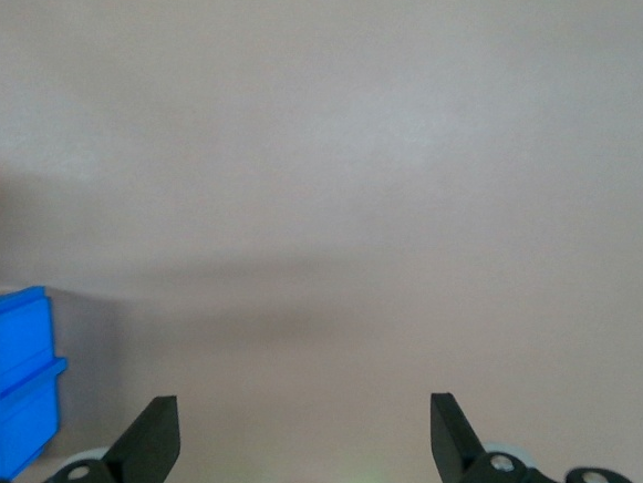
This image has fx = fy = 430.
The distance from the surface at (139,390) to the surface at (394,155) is 55 cm.
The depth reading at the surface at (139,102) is 63 cm.
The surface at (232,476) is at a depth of 71 cm.
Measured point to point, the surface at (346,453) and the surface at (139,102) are 64 cm apart.
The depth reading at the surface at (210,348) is 68 cm.
